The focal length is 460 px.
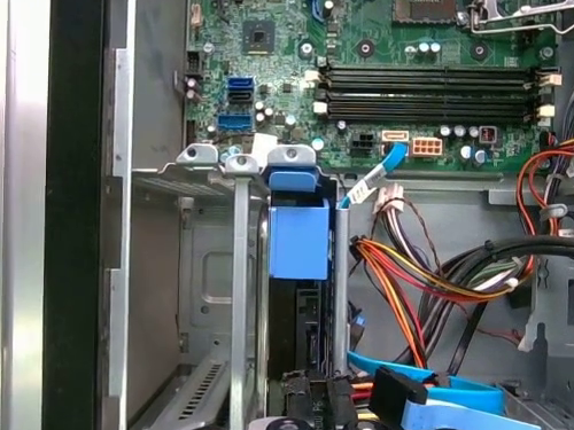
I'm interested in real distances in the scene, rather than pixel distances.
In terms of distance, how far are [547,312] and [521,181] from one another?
82 mm

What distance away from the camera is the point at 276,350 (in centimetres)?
16.7

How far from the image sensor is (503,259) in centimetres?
28.2

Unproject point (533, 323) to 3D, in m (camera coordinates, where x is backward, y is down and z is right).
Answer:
(-0.255, 0.062, 0.140)

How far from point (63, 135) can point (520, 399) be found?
0.312 metres

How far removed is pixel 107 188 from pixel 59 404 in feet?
0.243

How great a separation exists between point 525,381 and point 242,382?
235mm

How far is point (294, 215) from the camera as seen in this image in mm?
164

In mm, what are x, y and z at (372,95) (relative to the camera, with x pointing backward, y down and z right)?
(-299, -78, 56)

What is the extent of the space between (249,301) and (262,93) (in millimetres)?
177

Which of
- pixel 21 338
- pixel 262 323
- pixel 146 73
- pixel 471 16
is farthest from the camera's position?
pixel 21 338

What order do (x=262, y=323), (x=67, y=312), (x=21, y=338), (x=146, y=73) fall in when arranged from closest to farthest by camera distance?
(x=67, y=312)
(x=262, y=323)
(x=146, y=73)
(x=21, y=338)

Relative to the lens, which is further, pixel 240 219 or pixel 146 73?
pixel 146 73

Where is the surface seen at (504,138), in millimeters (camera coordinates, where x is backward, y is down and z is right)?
(-300, -51, 144)

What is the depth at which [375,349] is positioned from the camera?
30.9 cm

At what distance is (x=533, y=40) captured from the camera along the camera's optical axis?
0.300 meters

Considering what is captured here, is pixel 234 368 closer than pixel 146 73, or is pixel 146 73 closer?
pixel 234 368

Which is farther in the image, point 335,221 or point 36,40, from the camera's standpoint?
point 36,40

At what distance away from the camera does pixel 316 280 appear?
0.550ft

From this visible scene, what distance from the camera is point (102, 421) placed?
0.153 meters

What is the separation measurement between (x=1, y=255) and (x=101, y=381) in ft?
0.757

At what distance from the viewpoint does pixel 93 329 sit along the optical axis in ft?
0.490

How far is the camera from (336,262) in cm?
17.3
